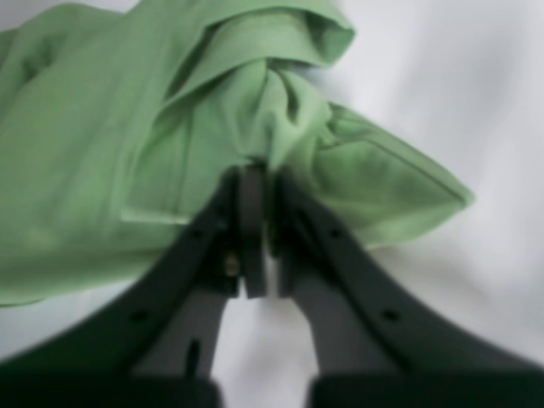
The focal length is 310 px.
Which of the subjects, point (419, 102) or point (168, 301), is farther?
point (419, 102)

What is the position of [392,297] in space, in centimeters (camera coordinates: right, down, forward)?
(2.4, 1.9, 6.2)

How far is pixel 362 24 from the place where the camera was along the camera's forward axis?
0.164 metres

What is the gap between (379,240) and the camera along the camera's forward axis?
115mm

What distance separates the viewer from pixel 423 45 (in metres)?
0.150

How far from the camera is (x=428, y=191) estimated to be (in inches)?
4.61

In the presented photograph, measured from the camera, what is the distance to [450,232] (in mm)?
119

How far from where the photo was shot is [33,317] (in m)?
0.177

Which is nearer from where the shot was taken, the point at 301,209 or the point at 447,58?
the point at 301,209

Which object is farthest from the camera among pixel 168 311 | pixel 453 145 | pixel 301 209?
pixel 453 145

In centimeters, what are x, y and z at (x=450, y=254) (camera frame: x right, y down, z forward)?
(6.7, 1.9, 11.8)

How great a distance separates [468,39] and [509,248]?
97 mm

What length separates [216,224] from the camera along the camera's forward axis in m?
0.088

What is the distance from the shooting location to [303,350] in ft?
0.405

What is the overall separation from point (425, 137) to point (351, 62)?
55mm

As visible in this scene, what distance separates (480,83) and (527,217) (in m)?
0.061

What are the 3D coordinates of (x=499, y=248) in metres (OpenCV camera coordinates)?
(0.082, 0.016, 0.113)

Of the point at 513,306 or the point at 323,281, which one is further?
the point at 513,306

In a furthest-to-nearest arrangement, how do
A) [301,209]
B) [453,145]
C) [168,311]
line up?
[453,145]
[301,209]
[168,311]

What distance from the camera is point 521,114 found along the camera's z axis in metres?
0.126

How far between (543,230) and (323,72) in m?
0.113
